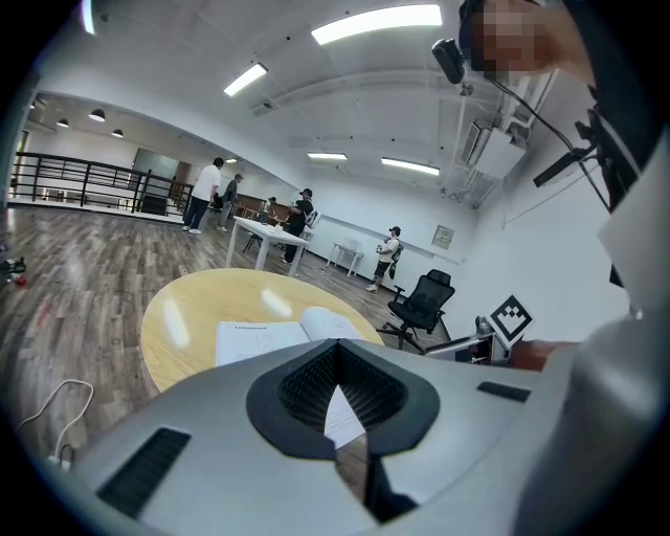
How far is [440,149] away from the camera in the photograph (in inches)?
97.08

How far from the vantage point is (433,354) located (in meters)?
0.21

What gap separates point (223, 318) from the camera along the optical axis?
28.9 centimetres

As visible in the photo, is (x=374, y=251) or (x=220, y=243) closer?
(x=220, y=243)

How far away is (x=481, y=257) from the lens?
8.091 feet

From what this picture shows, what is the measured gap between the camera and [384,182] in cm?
441.6

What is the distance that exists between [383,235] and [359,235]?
0.76m

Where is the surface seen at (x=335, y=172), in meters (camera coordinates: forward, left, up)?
(5.145, -0.013, 3.281)

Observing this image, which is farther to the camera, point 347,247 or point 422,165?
point 347,247

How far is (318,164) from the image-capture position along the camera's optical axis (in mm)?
5144

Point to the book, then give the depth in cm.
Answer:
[262,340], 27.0 cm

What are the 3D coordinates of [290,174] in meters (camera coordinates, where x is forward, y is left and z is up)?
(4.972, 1.551, 3.151)

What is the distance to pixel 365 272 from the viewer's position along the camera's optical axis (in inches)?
186.22

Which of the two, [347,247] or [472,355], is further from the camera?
[347,247]

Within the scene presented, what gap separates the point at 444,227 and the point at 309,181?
4.90 meters

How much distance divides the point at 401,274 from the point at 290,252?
303.2 cm

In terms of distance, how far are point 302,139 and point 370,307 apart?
4.94m

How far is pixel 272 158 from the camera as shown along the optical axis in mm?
4179
